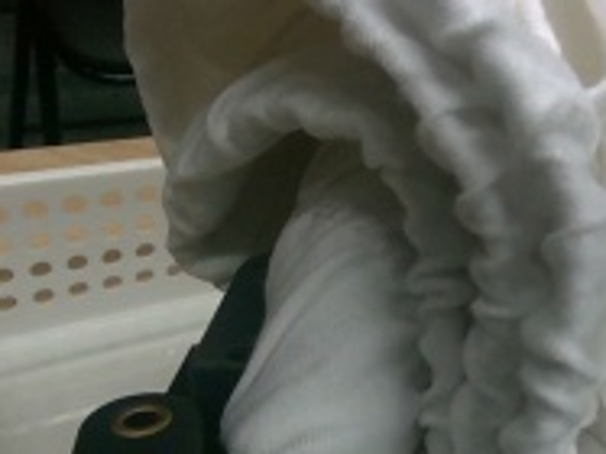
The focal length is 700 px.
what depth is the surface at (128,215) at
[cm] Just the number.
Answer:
31.2
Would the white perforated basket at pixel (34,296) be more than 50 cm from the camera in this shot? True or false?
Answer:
false
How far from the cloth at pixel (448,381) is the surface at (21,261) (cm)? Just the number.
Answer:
26.7
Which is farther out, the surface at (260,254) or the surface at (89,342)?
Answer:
surface at (89,342)
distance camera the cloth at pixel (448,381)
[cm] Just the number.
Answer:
6.8
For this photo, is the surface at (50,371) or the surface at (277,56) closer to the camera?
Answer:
surface at (277,56)
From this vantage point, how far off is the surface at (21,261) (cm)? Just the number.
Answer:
30.1
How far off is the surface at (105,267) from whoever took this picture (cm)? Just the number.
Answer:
32.1
